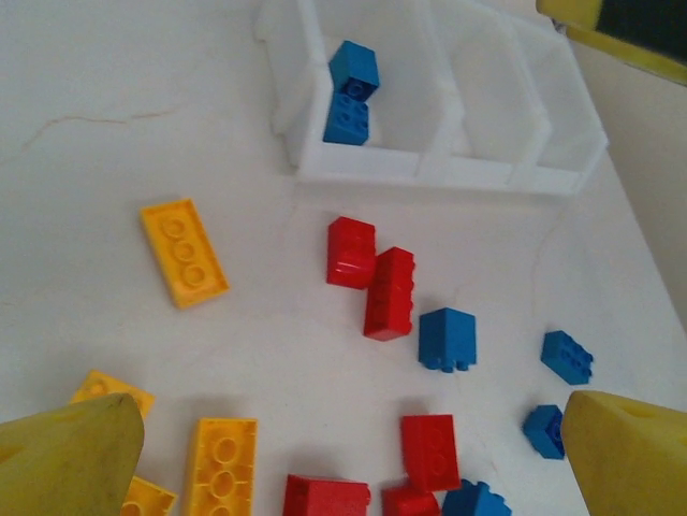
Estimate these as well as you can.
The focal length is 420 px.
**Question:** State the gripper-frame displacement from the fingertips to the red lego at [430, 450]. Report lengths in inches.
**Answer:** right by 2.2 inches, down by 6.7 inches, forward by 5.1 inches

